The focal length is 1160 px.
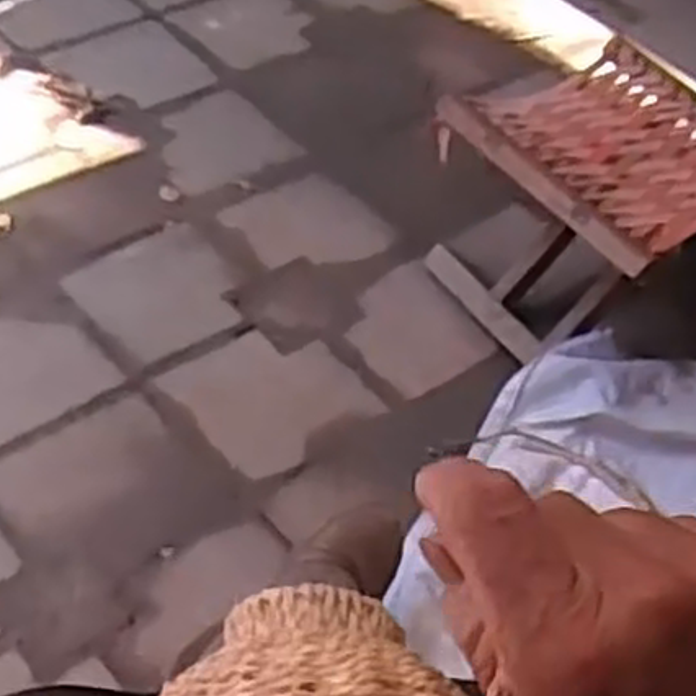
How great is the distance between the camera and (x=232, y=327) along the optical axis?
4.535 ft

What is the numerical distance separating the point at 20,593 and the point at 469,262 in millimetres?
647

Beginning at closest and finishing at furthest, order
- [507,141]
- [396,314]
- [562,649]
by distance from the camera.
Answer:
1. [562,649]
2. [507,141]
3. [396,314]

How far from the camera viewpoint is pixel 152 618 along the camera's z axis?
1.067 meters

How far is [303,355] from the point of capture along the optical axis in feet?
4.426

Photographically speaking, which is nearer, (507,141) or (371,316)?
(507,141)

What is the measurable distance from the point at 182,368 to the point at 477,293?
354mm

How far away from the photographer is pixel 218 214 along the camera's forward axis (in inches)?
59.56

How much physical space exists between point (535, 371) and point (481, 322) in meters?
0.119

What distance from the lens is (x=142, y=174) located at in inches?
62.17

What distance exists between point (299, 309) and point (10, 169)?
1.529ft

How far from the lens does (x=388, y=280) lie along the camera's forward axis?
142.4 cm

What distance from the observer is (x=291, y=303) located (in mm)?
1406

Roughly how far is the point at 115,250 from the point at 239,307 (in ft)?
0.595

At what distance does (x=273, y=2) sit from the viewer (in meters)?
1.913

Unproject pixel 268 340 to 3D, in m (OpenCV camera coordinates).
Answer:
(-0.089, -0.005, 1.361)

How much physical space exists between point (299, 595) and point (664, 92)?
3.202ft

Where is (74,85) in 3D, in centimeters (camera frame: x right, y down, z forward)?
(-37.8, -35.8, 173.0)

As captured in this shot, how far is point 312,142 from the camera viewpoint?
1615 millimetres

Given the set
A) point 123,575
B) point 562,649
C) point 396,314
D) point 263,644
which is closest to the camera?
point 562,649

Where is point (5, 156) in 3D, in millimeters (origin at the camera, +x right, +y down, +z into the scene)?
(-443, -243, 1611)

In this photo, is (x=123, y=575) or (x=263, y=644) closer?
(x=263, y=644)
